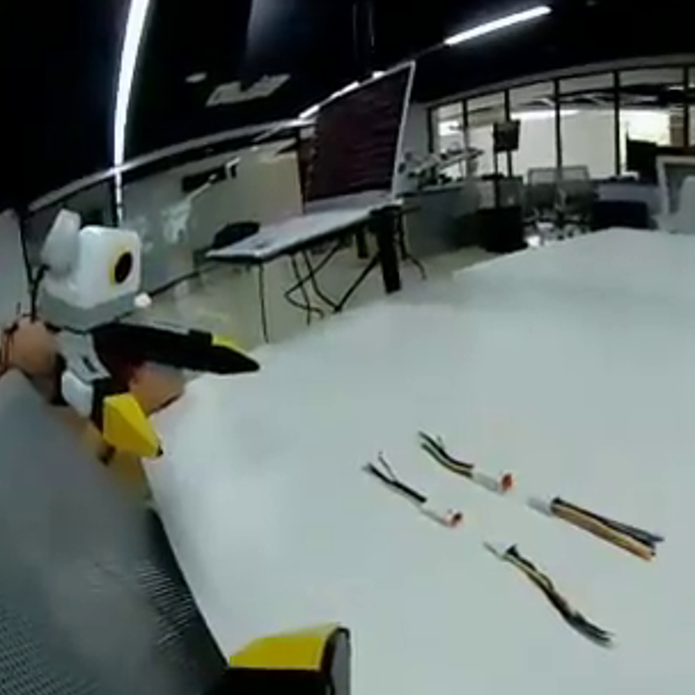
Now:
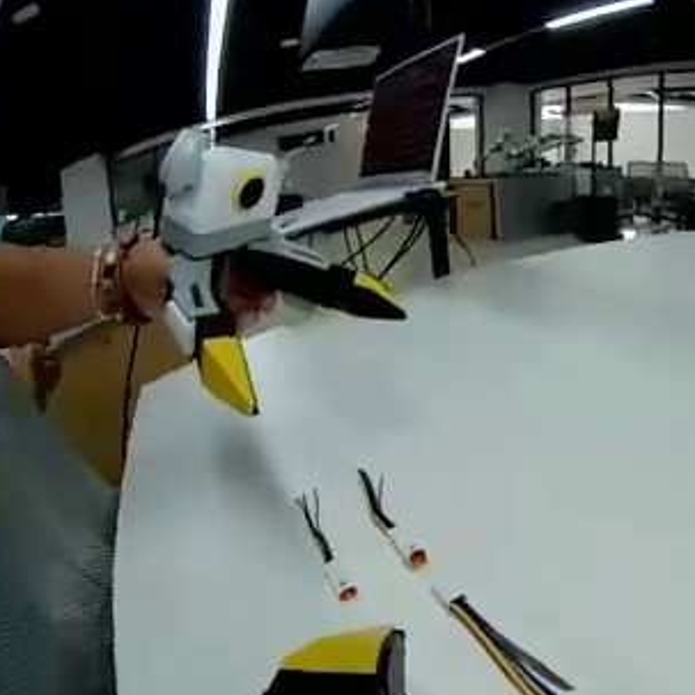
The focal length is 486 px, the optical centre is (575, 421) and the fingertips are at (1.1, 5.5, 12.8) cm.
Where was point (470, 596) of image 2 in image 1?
[558, 499]
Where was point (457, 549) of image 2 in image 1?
[532, 472]
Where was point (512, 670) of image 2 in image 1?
[614, 536]
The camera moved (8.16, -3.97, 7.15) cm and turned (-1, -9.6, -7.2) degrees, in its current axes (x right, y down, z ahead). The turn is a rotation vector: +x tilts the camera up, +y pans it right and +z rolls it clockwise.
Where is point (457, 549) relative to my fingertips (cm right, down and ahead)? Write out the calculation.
In image 1: (532, 472)
Lens distortion: small
Corrected for the turn = (532, 472) rotated by (1, 9.6, 7.2) degrees = (608, 463)
Disparity in x = 608 - 457 = 151 px
Pixels from centre = 608 - 575 = 33 px
Depth = (focal length × move right - pixels from centre × move ahead) / disparity = (486 × 8.16 - 33 × 7.15) / 151 = (3965.76 - 235.95) / 151 = 3729.81 / 151 = 24.7 cm
Right of the camera ≈ -6.3 cm
Down from the camera ≈ 6.8 cm
From the fingertips = (right, down, depth) - fingertips = (-6.3, 6.8, 24.7) - (1.1, 5.5, 12.8) = (-7.4, 1.3, 11.9) cm
Between the fingers? no
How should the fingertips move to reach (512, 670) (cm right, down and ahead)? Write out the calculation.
In image 1: (614, 536)
Lens distortion: noticeable, but triangulation still works here
Corrected for the turn = (614, 536) rotated by (1, 9.6, 7.2) degrees = (683, 539)
Disparity in x = 683 - 512 = 171 px
Pixels from centre = 683 - 575 = 108 px
Depth = (focal length × move right - pixels from centre × move ahead) / disparity = (486 × 8.16 - 108 × 7.15) / 171 = (3965.76 - 772.2) / 171 = 3193.56 / 171 = 18.7 cm
Right of the camera ≈ -2.7 cm
Down from the camera ≈ 10.7 cm
From the fingertips = (right, down, depth) - fingertips = (-2.7, 10.7, 18.7) - (1.1, 5.5, 12.8) = (-3.8, 5.2, 5.9) cm
Between the fingers? no
